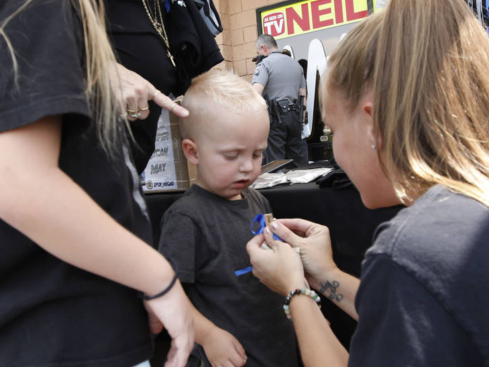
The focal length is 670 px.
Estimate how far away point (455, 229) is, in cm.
74.4
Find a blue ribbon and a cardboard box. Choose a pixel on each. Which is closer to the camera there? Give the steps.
Blue ribbon: pixel (255, 230), depth ≈ 122.7 cm
Cardboard box: pixel (167, 158), depth ≈ 163.1 cm
Comparison: 122.7 < 163.1
Closer to the camera: blue ribbon
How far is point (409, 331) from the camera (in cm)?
73.0
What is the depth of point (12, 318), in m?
0.802
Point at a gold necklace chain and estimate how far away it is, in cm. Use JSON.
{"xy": [156, 9], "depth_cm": 132.5}
